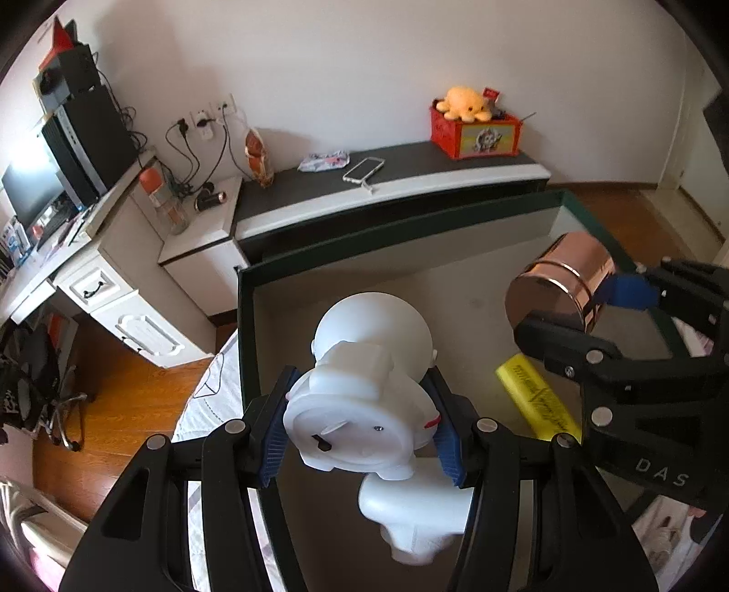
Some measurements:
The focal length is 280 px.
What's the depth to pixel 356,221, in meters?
0.869

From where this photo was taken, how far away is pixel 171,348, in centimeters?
89.8

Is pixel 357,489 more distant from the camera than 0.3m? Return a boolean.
False

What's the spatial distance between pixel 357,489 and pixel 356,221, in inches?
32.2

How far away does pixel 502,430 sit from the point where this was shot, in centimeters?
7.0

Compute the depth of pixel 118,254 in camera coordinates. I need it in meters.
0.570

